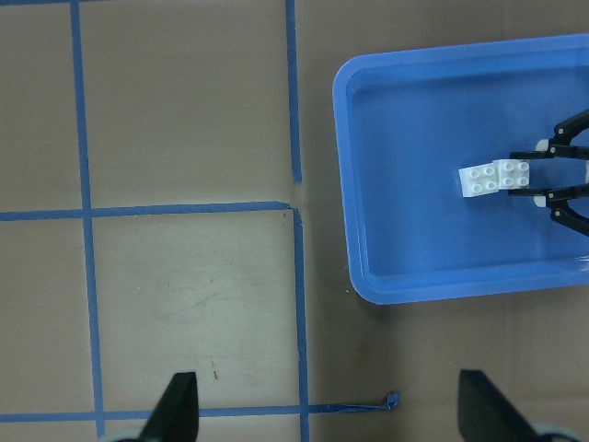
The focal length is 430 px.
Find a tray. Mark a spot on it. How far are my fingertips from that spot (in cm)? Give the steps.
Where the fingertips would meet: pixel (330, 375), depth: about 16.0 cm
Tray: pixel (421, 114), depth: about 48.0 cm
Ahead = object depth - fingertip depth = 48.0 - 16.0 = 32.0 cm
Right of the fingertips: about 12.8 cm
Down from the fingertips: about -17.9 cm
Straight-line distance = sqrt(ahead^2 + right^2 + down^2) = sqrt(32.0^2 + 12.8^2 + (-17.9)^2) = 38.8 cm
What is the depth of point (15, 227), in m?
0.492
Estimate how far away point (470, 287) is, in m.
0.461
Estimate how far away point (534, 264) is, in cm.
48.9
